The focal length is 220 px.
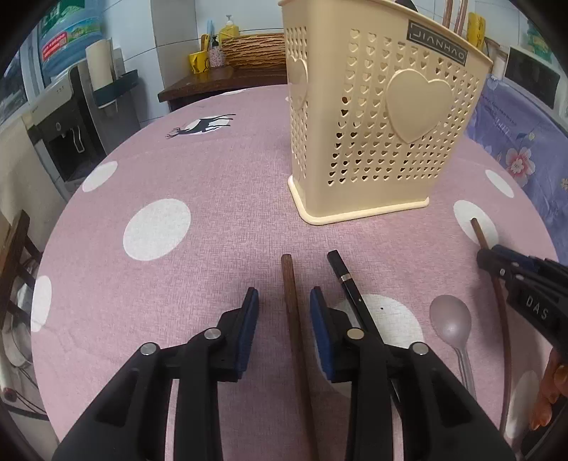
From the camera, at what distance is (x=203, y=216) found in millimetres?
170

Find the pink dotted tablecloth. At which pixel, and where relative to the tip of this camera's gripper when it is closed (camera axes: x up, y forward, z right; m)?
(199, 170), offset (0.106, 0.080, -0.090)

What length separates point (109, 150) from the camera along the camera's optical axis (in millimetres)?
529

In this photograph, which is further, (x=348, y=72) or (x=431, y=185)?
(x=431, y=185)

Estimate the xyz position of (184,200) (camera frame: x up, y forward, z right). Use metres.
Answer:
(0.034, 0.183, -0.092)

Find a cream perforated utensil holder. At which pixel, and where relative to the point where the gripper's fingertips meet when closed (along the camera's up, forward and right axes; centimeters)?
[376,117], offset (10.0, -3.4, 5.0)

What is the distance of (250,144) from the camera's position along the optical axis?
239mm

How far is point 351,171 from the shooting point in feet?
0.43

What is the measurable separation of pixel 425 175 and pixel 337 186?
0.08 metres

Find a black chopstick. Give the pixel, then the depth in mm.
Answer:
(346, 283), 128 mm

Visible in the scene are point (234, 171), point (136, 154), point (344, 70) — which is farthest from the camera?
point (136, 154)

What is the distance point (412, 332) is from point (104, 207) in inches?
12.25

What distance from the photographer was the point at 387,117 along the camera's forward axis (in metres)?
0.10

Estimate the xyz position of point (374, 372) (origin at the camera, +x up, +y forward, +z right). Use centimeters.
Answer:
(-4.4, 5.6, 2.9)

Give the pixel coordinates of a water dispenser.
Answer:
[60, 117]

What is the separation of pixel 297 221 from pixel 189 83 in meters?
0.73

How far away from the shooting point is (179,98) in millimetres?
590

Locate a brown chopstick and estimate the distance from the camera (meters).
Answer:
(294, 326), 0.118 meters

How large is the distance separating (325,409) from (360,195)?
0.466 feet

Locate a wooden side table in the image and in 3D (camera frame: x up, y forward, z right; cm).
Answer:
(220, 78), at (51.3, 53.8, -20.5)

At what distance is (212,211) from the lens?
17.4 centimetres

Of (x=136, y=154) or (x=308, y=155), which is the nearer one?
(x=308, y=155)

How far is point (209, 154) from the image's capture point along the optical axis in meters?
0.23
